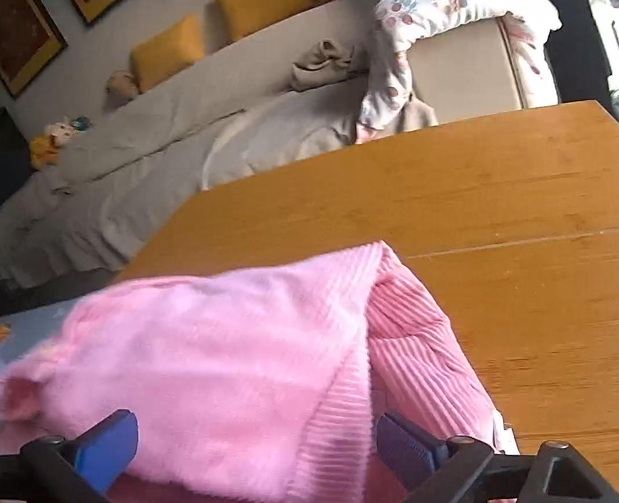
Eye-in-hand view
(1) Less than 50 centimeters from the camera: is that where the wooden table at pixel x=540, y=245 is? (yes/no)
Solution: Yes
